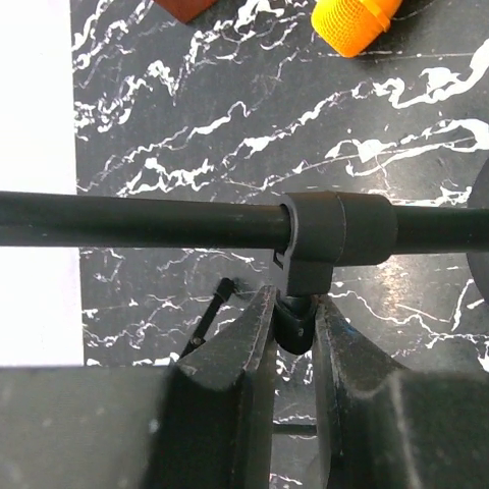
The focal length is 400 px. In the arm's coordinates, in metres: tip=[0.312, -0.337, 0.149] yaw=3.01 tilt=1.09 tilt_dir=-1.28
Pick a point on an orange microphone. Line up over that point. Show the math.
Orange microphone: at (349, 24)
Where the gripper would land: (425, 288)
Offset right in the picture ≈ -0.029 m
Offset up in the picture ≈ 0.166 m
Picture right, in the arm's axes = (cos(yaw), sin(yaw)) = (cos(3.01), sin(3.01)) = (-0.991, 0.131)
Picture up, in the arm's axes = (-sin(yaw), cos(yaw)) = (-0.131, -0.991)
Move = offset right · picture right + offset up · picture up = -0.029 · (-0.991, 0.131) + 0.166 · (-0.131, -0.991) = (0.007, -0.168) m
Goal = tip + move = (0.312, -0.337) + (0.007, -0.168) = (0.319, -0.505) m
Distance to move = √(0.007² + (-0.168)²) = 0.168 m
Lined up before the move (within 0.02 m)? 0.168 ≥ 0.02, so no
